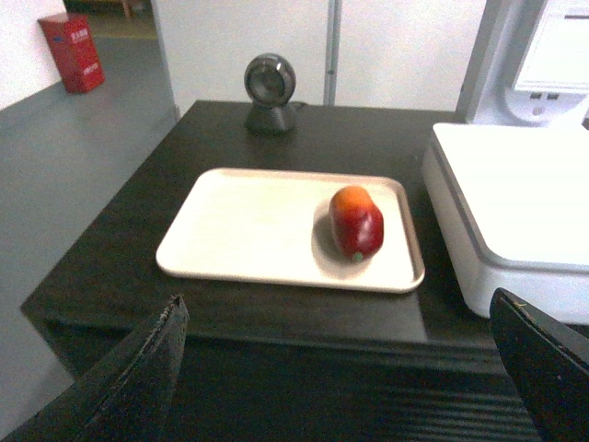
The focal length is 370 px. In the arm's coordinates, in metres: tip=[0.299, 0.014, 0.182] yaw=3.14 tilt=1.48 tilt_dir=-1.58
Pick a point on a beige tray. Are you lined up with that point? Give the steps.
Beige tray: at (248, 226)
Where the gripper would land if lowered straight down: below the picture
Offset right in the picture ≈ -0.072 m
Offset up in the picture ≈ 0.320 m
Picture right, in the arm's axes = (cos(yaw), sin(yaw)) = (cos(3.14), sin(3.14)) = (-1.000, 0.002)
Picture up, in the arm's axes = (-sin(yaw), cos(yaw)) = (-0.002, -1.000)
Move = offset right · picture right + offset up · picture up = -0.072 · (-1.000, 0.002) + 0.320 · (-0.002, -1.000) = (0.071, -0.320) m
New position = tip + move = (0.299, 0.014) + (0.071, -0.320) = (0.370, -0.306) m
Distance to move = √(0.071² + (-0.320)²) = 0.328 m
Lined up (within 0.02 m)? 0.328 ≥ 0.02, so no
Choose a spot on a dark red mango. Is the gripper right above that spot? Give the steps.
Dark red mango: at (355, 222)
Where the gripper would land if lowered straight down: below the picture
Offset right in the picture ≈ 0.055 m
Offset up in the picture ≈ 0.260 m
Picture right, in the arm's axes = (cos(yaw), sin(yaw)) = (cos(3.14), sin(3.14)) = (-1.000, 0.002)
Picture up, in the arm's axes = (-sin(yaw), cos(yaw)) = (-0.002, -1.000)
Move = offset right · picture right + offset up · picture up = 0.055 · (-1.000, 0.002) + 0.260 · (-0.002, -1.000) = (-0.056, -0.260) m
New position = tip + move = (0.299, 0.014) + (-0.056, -0.260) = (0.243, -0.246) m
Distance to move = √((-0.056)² + (-0.260)²) = 0.266 m
Lined up (within 0.02 m)? 0.266 ≥ 0.02, so no
